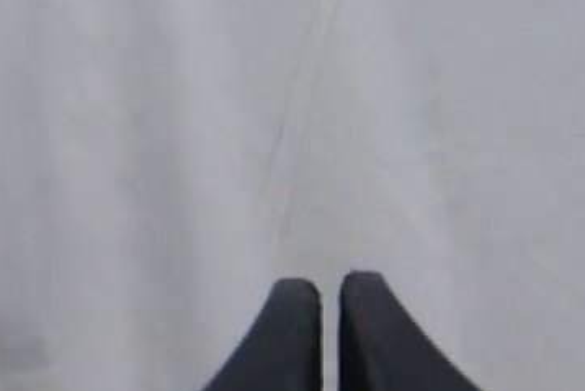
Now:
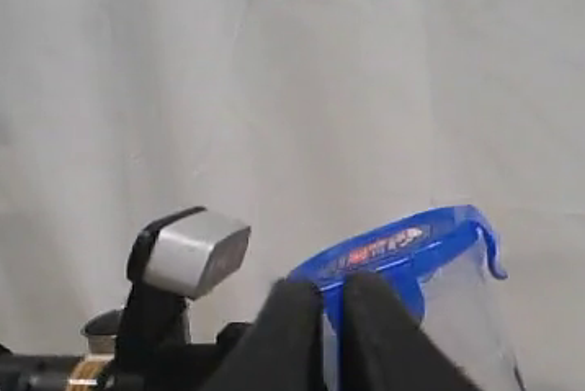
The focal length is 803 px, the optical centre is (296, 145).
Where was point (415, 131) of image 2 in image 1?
hidden
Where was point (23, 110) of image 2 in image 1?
[60, 332]
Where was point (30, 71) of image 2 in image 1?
[69, 294]
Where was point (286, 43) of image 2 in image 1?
[318, 275]
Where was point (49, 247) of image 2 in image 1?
out of view
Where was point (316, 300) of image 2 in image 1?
on the gripper
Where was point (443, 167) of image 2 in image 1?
out of view
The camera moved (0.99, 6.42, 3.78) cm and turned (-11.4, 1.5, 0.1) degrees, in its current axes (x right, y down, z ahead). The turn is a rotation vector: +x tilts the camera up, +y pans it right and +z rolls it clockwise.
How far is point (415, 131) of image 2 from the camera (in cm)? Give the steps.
Match in image 1: hidden, so can't triangulate
Depth by eye ~ 71.8 cm
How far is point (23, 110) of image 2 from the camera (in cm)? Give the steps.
Match in image 1: (60, 332)
Lens distortion: small
With the camera's turn undone = (60, 332) rotated by (11.4, -1.5, -0.1) degrees = (44, 170)
Shift in y = 170 - 110 = 60 px
Pixels from centre = 170 - 145 = 25 px
Depth = (focal length * move down - pixels from centre * move ahead) / shift = (803 * 6.42 - 25 * 3.78) / 60 = (5155.26 - 94.5) / 60 = 5060.76 / 60 = 84.3 cm
